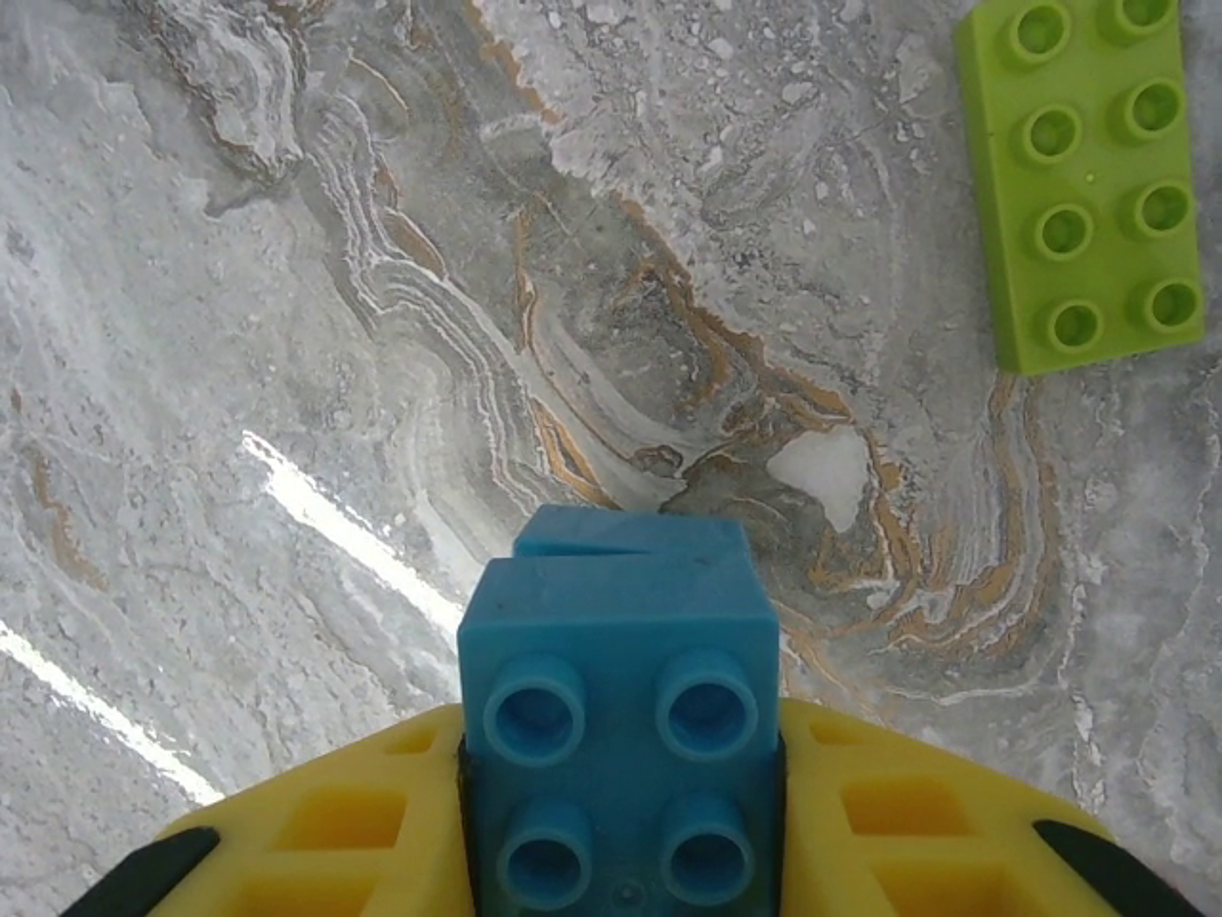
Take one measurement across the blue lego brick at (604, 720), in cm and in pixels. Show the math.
True size ≈ 3.1 cm
Edge pixels: (466, 724), (777, 717)
Apparent size = √((777 − 466)² + (724 − 717)²) = 311 px
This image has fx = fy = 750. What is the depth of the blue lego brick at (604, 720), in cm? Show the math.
Depth = focal length × true size / apparent size = 750 × 3.1 / 311 = 7.5 cm
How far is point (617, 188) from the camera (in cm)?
14.3
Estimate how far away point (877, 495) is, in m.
0.150
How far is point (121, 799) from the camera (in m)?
0.180
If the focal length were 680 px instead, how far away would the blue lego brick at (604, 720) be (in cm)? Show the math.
Depth = focal length × true size / apparent size = 680 × 3.1 / 311 = 6.8 cm
